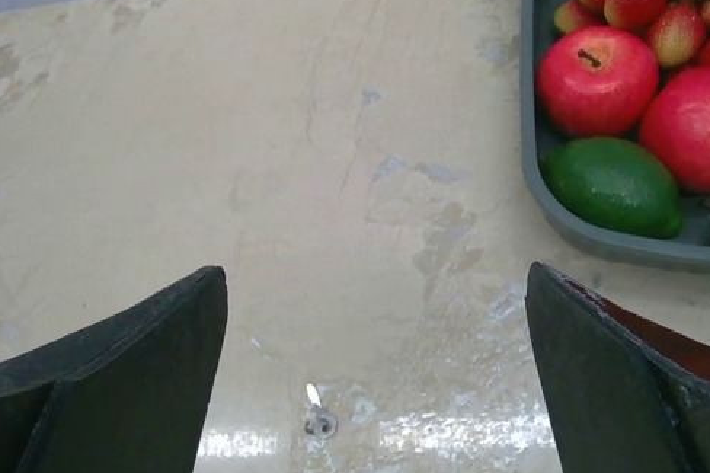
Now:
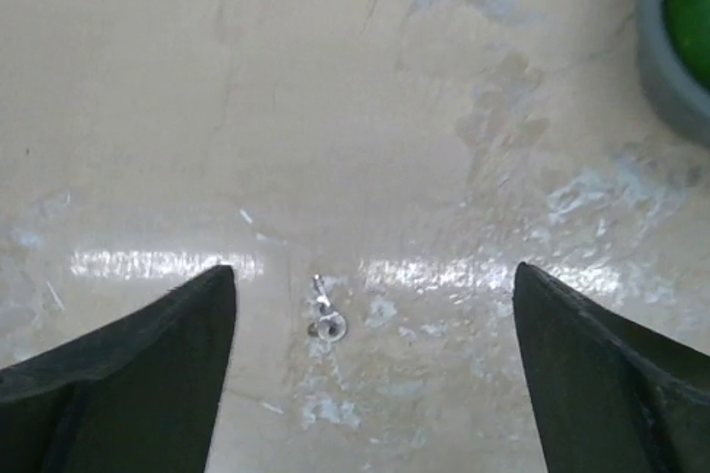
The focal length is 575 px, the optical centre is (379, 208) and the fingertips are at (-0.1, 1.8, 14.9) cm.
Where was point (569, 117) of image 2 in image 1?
[497, 245]
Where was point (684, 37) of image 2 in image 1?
[559, 180]
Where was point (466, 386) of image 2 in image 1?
[435, 466]
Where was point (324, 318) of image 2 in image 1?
[318, 417]
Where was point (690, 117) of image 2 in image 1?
[580, 237]
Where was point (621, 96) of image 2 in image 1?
[534, 227]
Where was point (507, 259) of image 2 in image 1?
[459, 358]
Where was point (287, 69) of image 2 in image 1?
[284, 228]
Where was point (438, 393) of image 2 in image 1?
out of view
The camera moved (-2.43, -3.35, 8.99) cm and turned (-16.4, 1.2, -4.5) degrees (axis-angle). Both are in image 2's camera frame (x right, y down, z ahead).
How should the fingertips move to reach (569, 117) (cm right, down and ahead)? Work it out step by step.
Match in image 1: (497, 245)
Lens distortion: small
Corrected for the turn = (497, 245) rotated by (16.4, -1.2, 4.5) degrees = (490, 88)
Disparity in x = 490 - 569 = -79 px
Pixels from centre = 490 - 379 = 111 px
Depth = (focal length × move right - pixels from centre × move ahead) / disparity = (575 × (-2.43) - 111 × 8.99) / (-79) = (-1397.25 - 997.89) / (-79) = -2395.14 / (-79) = 30.3 cm
Right of the camera = (x - centre x) × depth / focal length = (569 - 379) × 30.3 / 575 = 10.0 cm
Down from the camera = (y - centre y) × depth / focal length = (117 - 208) × 30.3 / 575 = -4.8 cm
Offset = (right, down, depth) - fingertips = (10.0, -4.8, 30.3) - (-0.1, 1.8, 14.9) = (10.1, -6.6, 15.4) cm
Between the fingers? no
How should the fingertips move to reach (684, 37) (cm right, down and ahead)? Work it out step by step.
Match in image 1: (559, 180)
Lens distortion: small
Corrected for the turn = (559, 180) rotated by (16.4, -1.2, 4.5) degrees = (563, 24)
Disparity in x = 563 - 684 = -121 px
Pixels from centre = 563 - 379 = 184 px
Depth = (focal length × move right - pixels from centre × move ahead) / disparity = (575 × (-2.43) - 184 × 8.99) / (-121) = (-1397.25 - 1654.16) / (-121) = -3051.41 / (-121) = 25.2 cm
Right of the camera ≈ 13.5 cm
Down from the camera ≈ -7.6 cm
Offset = (right, down, depth) - fingertips = (13.5, -7.6, 25.2) - (-0.1, 1.8, 14.9) = (13.6, -9.4, 10.3) cm
Between the fingers? no
